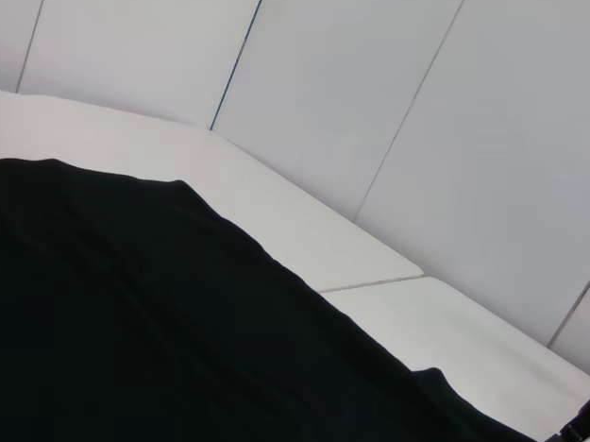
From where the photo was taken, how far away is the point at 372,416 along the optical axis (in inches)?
18.76

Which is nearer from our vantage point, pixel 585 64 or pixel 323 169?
pixel 585 64

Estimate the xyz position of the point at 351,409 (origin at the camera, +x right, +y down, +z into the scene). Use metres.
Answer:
(0.046, 0.154, 0.472)

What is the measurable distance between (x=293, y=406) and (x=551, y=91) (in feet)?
2.054

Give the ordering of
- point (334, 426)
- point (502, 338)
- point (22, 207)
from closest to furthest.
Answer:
point (334, 426) → point (22, 207) → point (502, 338)

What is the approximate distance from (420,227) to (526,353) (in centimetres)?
26.1

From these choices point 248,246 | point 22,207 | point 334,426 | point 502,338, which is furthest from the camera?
point 502,338

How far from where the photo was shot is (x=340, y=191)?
40.86 inches

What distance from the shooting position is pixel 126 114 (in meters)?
1.015

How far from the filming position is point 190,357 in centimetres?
44.3

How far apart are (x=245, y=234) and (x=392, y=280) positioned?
241mm

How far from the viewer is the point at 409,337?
2.179ft

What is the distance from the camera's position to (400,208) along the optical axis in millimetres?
974

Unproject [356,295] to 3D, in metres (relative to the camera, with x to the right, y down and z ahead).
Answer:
(0.076, 0.092, 0.716)

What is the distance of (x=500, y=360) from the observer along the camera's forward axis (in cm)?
72.5

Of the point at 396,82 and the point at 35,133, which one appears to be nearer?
the point at 35,133

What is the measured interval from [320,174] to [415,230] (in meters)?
0.209

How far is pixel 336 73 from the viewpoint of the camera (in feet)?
3.344

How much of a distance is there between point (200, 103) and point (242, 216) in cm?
43.2

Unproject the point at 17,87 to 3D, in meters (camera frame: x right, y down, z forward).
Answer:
(-0.439, -0.212, 0.915)

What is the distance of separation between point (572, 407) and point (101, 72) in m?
0.865

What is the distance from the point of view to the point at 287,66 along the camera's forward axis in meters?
1.074

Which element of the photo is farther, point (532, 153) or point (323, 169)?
point (323, 169)
